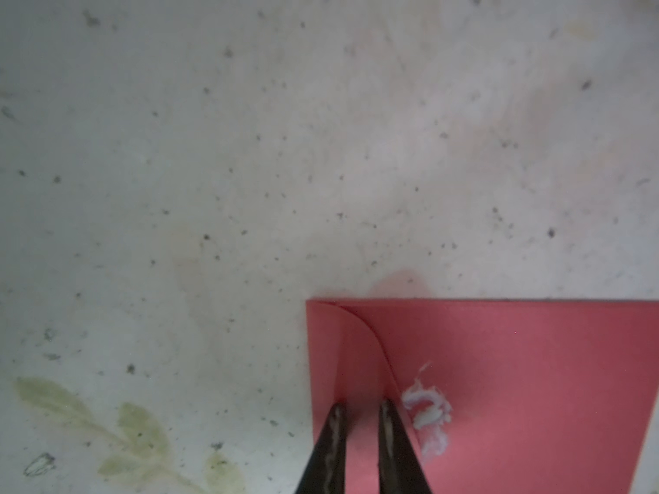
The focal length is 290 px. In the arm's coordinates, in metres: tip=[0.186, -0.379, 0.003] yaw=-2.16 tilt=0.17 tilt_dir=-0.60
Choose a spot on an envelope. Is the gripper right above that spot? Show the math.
Envelope: pixel (523, 385)
Going straight down, the gripper lands at: (362, 418)
Offset right in the image ≈ 0.050 m
Offset up in the image ≈ 0.011 m
Image right, in the arm's axes = (cos(yaw), sin(yaw)) = (cos(-2.16), sin(-2.16)) = (-0.556, -0.831)
Image up, in the arm's axes = (-sin(yaw), cos(yaw)) = (0.831, -0.556)
Move = offset right × image right + offset up × image up = 0.050 × (-0.556, -0.831) + 0.011 × (0.831, -0.556) = (-0.019, -0.048) m
Target = tip + move = (0.186, -0.379) + (-0.019, -0.048) = (0.167, -0.427) m
Length of the move = √((-0.019)² + (-0.048)²) = 0.052 m
Lined up (within 0.02 m)? 0.052 ≥ 0.02, so no
